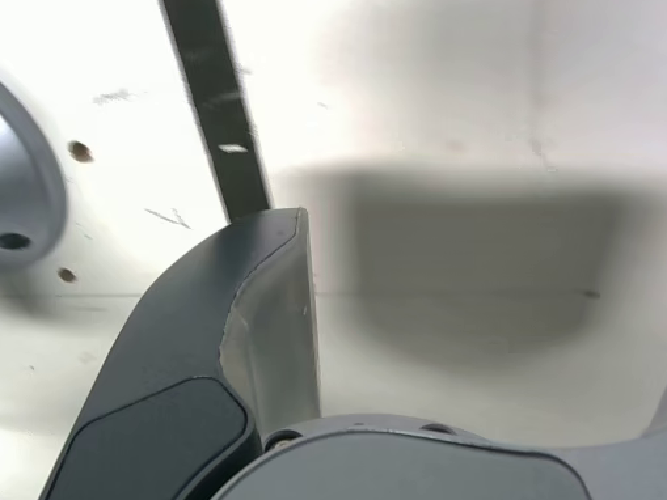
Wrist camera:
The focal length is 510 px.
Could you tell me how far apart the surface at 329,109 and the surface at 334,255 really are, in cm? 6.0
I need to know: is the surface at 249,173 over 28 centimetres from the camera? Yes or no? No
What's the distance from my viewpoint to the surface at 329,109, in cm? 17.0
Find the distance between the surface at 156,115 and the camera. (in cm) 18.0
How far away does the surface at 560,21 sit from the point where this was shot, in cm? 14.7
In this picture, how far from the camera is the surface at 488,420, in cm? 24.8
